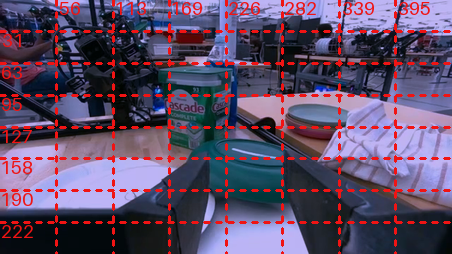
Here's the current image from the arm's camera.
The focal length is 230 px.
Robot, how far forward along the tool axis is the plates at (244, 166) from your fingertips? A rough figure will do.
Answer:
22 cm forward.
